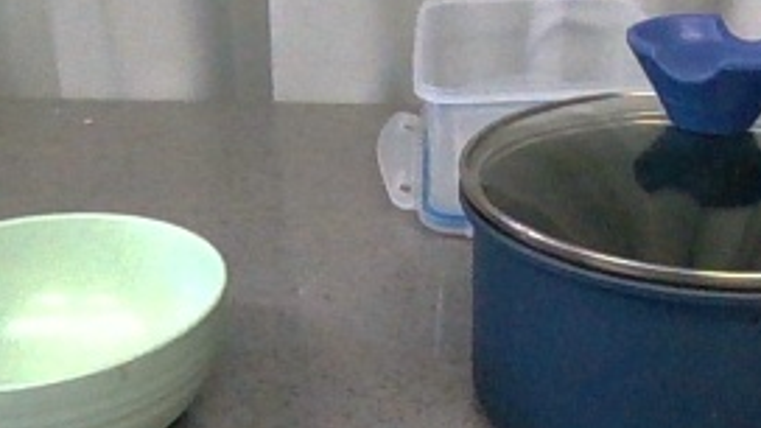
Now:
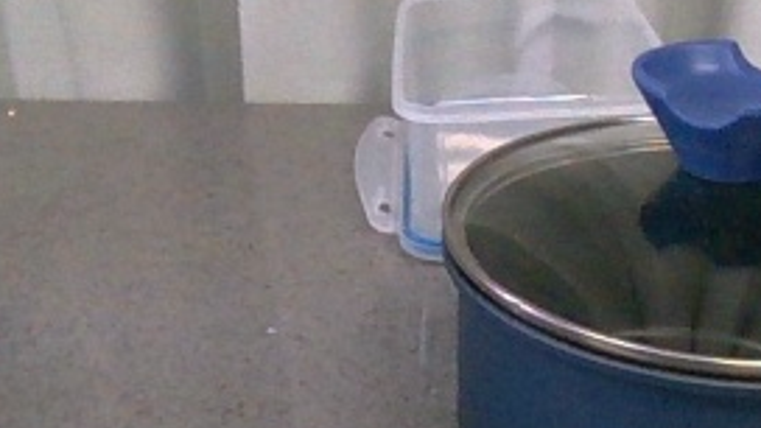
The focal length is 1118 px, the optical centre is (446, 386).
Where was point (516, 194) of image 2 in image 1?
[527, 154]
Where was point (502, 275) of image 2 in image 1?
[512, 211]
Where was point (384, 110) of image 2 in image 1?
[405, 106]
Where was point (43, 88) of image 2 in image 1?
[86, 88]
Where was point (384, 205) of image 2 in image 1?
[405, 186]
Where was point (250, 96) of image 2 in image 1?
[279, 96]
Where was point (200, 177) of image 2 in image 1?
[232, 165]
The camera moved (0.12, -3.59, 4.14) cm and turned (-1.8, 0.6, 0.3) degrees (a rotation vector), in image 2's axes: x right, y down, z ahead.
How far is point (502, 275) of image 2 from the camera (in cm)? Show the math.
In image 1: (512, 211)
Lens distortion: small
Corrected for the turn = (512, 211) rotated by (1.8, -0.6, -0.3) degrees = (500, 175)
Parallax in y = 175 − 275 = -100 px
Pixels from centre = 175 − 386 = -211 px
Depth = (focal length × move down − pixels from centre × move ahead) / parallax = (1118 × (-3.59) − (-211) × 4.14) / (-100) = (-4013.62 − (-873.54)) / (-100) = -3140.08 / (-100) = 31.4 cm
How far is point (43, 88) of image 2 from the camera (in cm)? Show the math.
In image 1: (86, 88)
Lens distortion: small
Corrected for the turn = (86, 88) rotated by (1.8, -0.6, -0.3) degrees = (68, 51)
Parallax in y = 51 − 88 = -37 px
Pixels from centre = 51 − 386 = -335 px
Depth = (focal length × move down − pixels from centre × move ahead) / parallax = (1118 × (-3.59) − (-335) × 4.14) / (-37) = (-4013.62 − (-1386.9)) / (-37) = -2626.72 / (-37) = 71.0 cm
